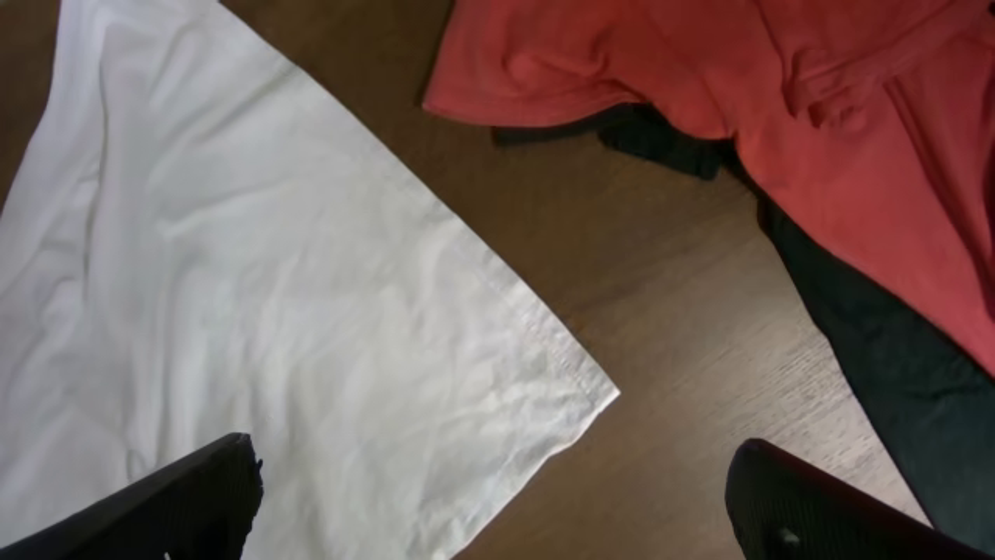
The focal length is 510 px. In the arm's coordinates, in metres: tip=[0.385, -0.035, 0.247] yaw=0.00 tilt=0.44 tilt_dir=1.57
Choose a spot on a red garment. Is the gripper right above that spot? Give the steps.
Red garment: at (809, 109)
Spot straight below the gripper: (495, 333)
Offset right in the image ≈ 0.209 m
Offset up in the image ≈ 0.151 m
Image right, in the arm's axes = (cos(yaw), sin(yaw)) = (cos(0.00), sin(0.00)) = (1.000, 0.000)
Image up, in the arm's axes = (-sin(yaw), cos(yaw)) = (0.000, 1.000)
Move = offset right * image right + offset up * image up = 0.209 * (1.000, 0.000) + 0.151 * (0.000, 1.000) = (0.209, 0.151) m
Target = tip + move = (0.385, -0.035) + (0.209, 0.151) = (0.594, 0.116) m
Length of the move = sqrt(0.209^2 + 0.151^2) = 0.258 m
Lined up (within 0.02 m)? 0.258 >= 0.02, so no
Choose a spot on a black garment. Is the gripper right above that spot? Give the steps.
Black garment: at (886, 374)
Spot straight below the gripper: (495, 333)
Offset right in the image ≈ 0.271 m
Offset up in the image ≈ -0.027 m
Image right, in the arm's axes = (cos(yaw), sin(yaw)) = (cos(0.00), sin(0.00)) = (1.000, 0.000)
Image up, in the arm's axes = (-sin(yaw), cos(yaw)) = (0.000, 1.000)
Move = offset right * image right + offset up * image up = 0.271 * (1.000, 0.000) + (-0.027) * (0.000, 1.000) = (0.271, -0.027) m
Target = tip + move = (0.385, -0.035) + (0.271, -0.027) = (0.656, -0.062) m
Length of the move = sqrt(0.271^2 + (-0.027)^2) = 0.272 m
Lined up (within 0.02 m)? 0.272 >= 0.02, so no
